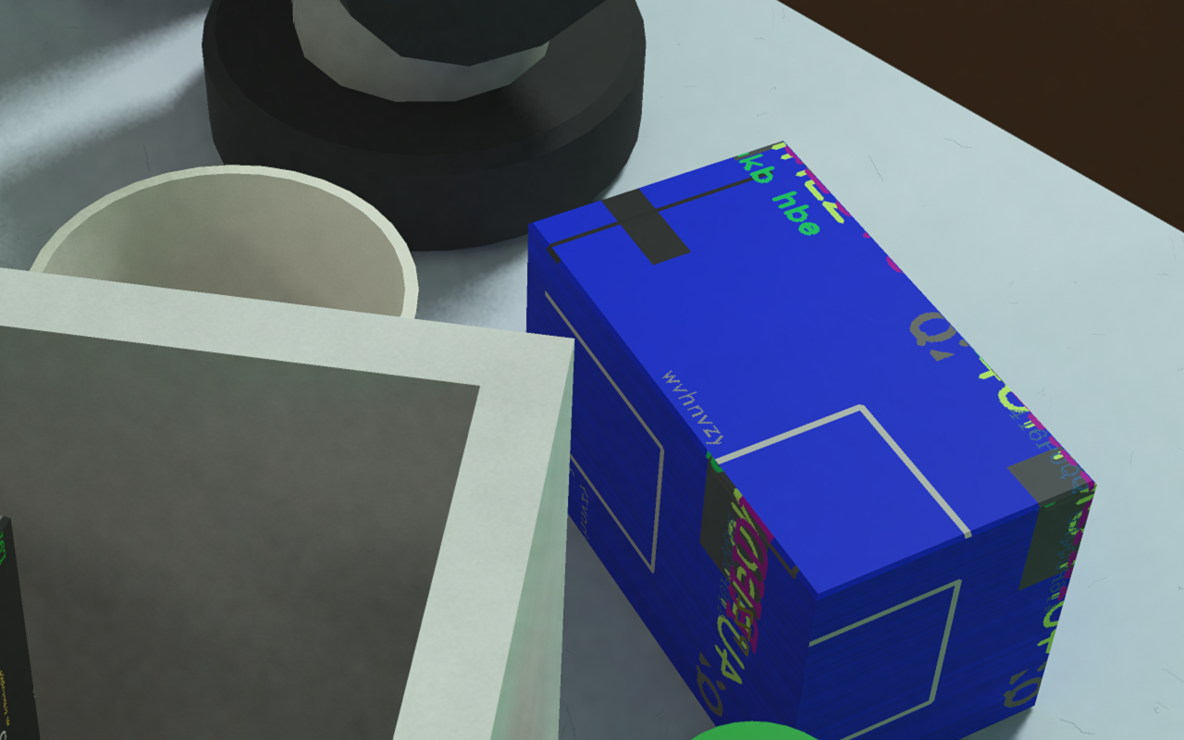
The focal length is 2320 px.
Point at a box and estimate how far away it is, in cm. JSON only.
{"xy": [802, 460], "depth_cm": 49.2}
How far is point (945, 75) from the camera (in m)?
1.034
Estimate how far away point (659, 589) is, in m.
0.543
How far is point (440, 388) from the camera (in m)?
0.379
